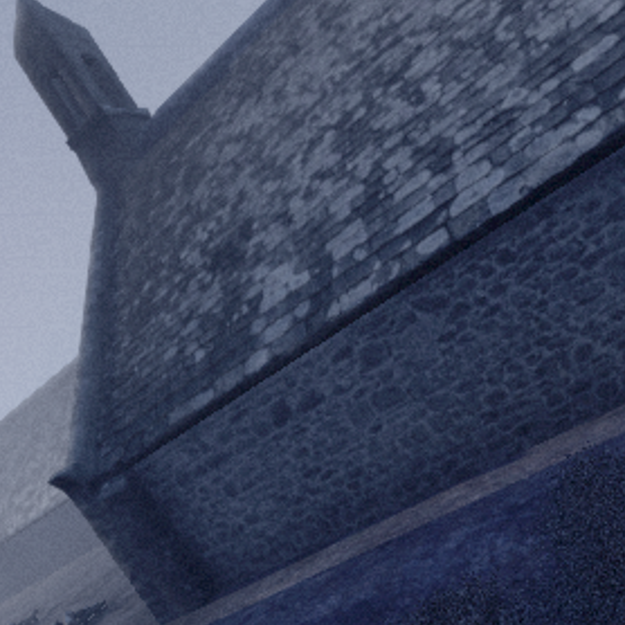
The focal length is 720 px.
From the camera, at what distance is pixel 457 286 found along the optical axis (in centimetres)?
963

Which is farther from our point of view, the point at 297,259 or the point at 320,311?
the point at 297,259

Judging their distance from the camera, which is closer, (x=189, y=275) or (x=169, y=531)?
(x=169, y=531)

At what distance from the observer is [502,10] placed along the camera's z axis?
433 inches

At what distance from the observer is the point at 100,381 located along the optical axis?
44.4 ft

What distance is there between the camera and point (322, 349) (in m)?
10.4

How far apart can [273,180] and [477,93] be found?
3791mm

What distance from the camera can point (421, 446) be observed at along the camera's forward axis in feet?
33.4

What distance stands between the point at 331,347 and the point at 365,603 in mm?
3819

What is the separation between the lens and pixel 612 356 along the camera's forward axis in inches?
360

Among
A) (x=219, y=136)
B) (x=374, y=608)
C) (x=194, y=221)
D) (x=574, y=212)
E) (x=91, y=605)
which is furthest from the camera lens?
(x=91, y=605)

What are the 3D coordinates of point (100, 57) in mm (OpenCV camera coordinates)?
(-5216, -5957, 18627)

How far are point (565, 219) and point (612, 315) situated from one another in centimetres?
130

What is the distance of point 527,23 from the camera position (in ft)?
34.5

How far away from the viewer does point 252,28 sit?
16.4m

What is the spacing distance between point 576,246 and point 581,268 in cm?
27

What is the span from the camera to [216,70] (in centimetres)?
1657

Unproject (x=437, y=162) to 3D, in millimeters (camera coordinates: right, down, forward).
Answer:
(1627, -1886, 10306)

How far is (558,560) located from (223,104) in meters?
12.1

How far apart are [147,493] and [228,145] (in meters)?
6.83

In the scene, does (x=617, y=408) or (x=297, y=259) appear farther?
(x=297, y=259)

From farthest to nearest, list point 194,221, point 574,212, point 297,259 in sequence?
point 194,221 → point 297,259 → point 574,212

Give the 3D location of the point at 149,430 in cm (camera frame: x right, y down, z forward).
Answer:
(-274, 200, 1171)
